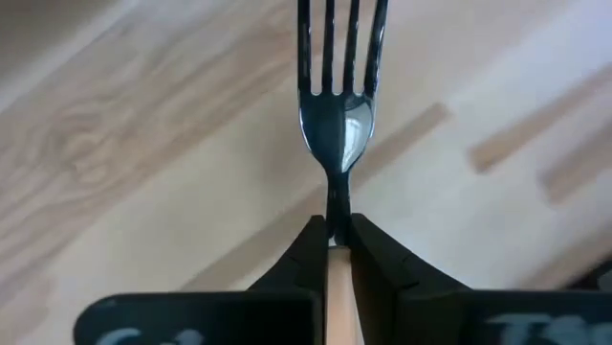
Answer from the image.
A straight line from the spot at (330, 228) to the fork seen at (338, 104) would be 39 mm long.
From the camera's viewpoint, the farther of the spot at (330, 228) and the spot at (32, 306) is the spot at (32, 306).
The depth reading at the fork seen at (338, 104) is 97 mm.
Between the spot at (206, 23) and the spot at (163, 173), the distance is 54 mm.
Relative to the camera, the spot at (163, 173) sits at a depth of 112 mm.
